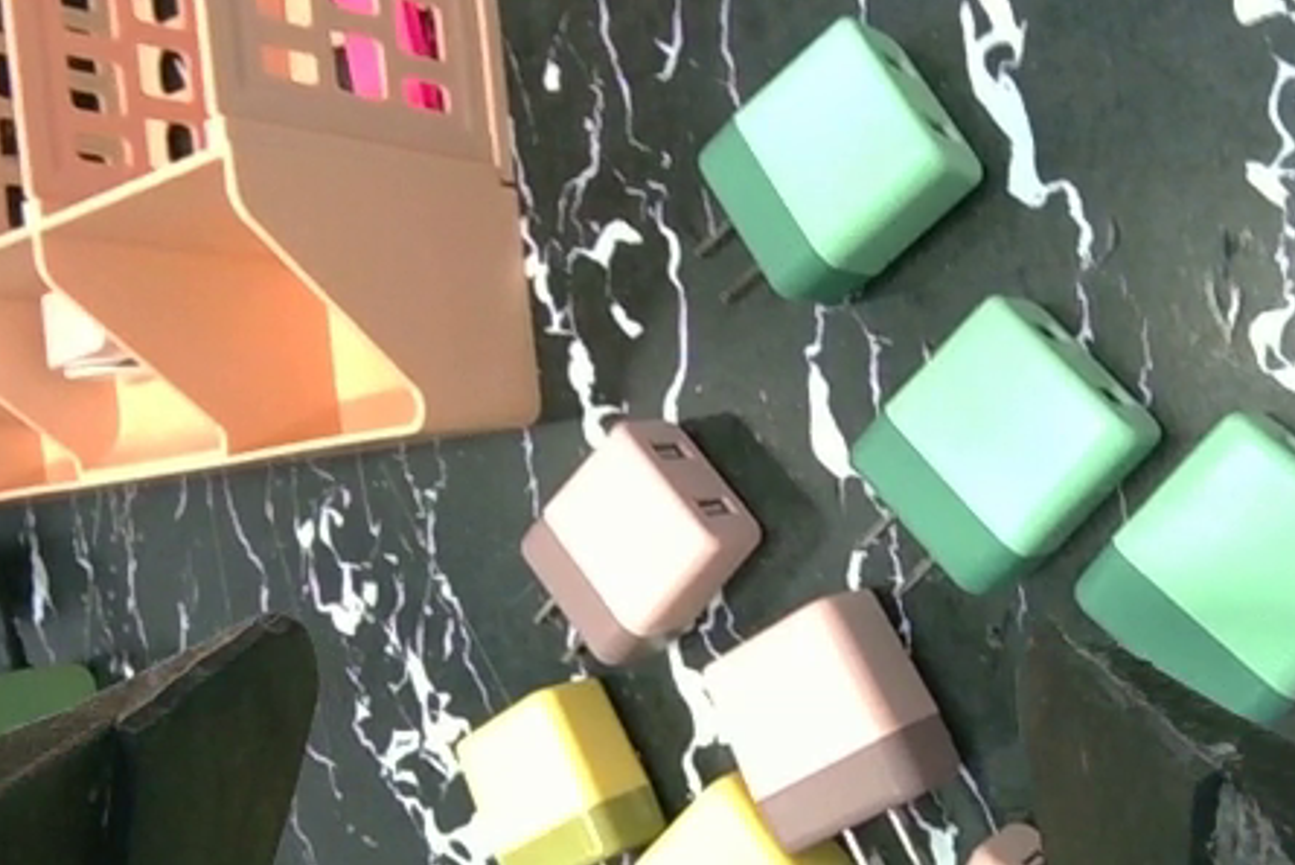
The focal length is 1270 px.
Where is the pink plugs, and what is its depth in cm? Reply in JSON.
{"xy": [836, 715], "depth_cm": 26.5}
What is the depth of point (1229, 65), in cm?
23.4
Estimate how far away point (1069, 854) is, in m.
0.13
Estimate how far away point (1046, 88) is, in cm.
25.4
